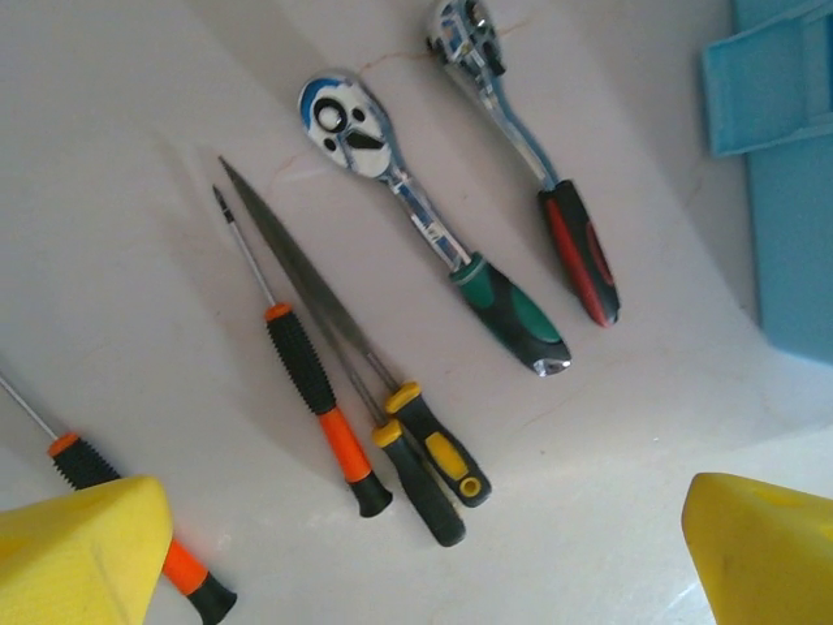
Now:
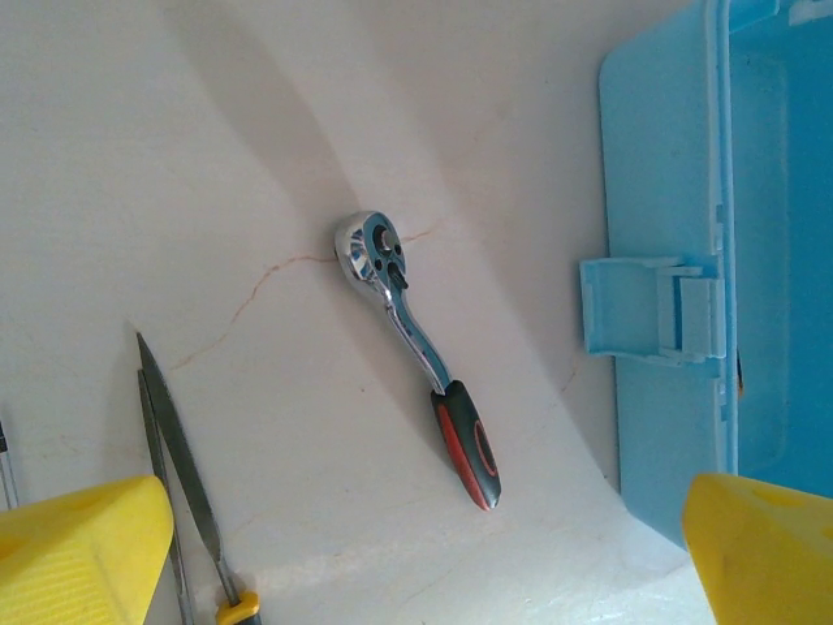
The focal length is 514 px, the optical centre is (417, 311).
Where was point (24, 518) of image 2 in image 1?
on the gripper
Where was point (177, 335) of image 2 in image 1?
[279, 137]
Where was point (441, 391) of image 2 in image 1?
[550, 188]
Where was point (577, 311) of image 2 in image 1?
[700, 113]
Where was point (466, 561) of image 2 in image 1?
[585, 390]
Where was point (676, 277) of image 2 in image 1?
[828, 18]
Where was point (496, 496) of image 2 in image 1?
[615, 311]
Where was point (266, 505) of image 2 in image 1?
[375, 315]
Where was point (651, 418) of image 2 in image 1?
[799, 217]
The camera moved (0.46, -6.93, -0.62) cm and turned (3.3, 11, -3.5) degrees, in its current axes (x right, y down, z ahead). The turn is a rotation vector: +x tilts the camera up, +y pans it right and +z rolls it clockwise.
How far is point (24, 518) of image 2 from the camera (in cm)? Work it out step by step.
In image 1: it moves with the camera, so can't triangulate
Depth by eye ≈ 7.5 cm
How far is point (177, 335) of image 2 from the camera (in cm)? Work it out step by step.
In image 1: (279, 137)
Lens distortion: small
With the camera's turn undone = (279, 137) rotated by (-3.3, -11, 3.5) degrees = (181, 147)
Disparity in y = 147 - 335 = -188 px
Pixels from centre = 147 - 311 = -164 px
Depth = (focal length · move down - pixels from centre · move ahead) / disparity = (514 · (-6.93) - (-164) · (-0.62)) / (-188) = (-3562.02 - 101.68) / (-188) = -3663.7 / (-188) = 19.5 cm
